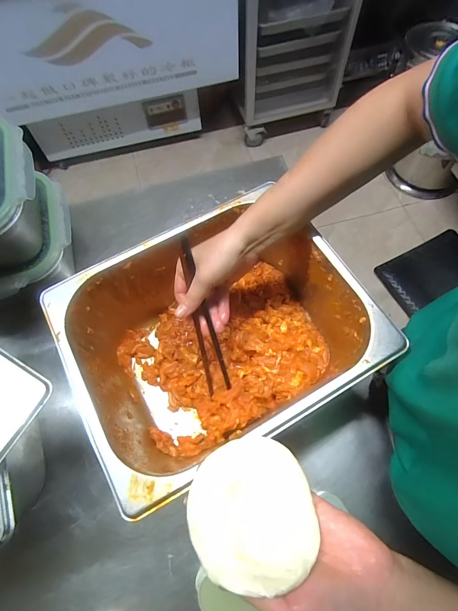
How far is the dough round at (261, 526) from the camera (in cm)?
27.8
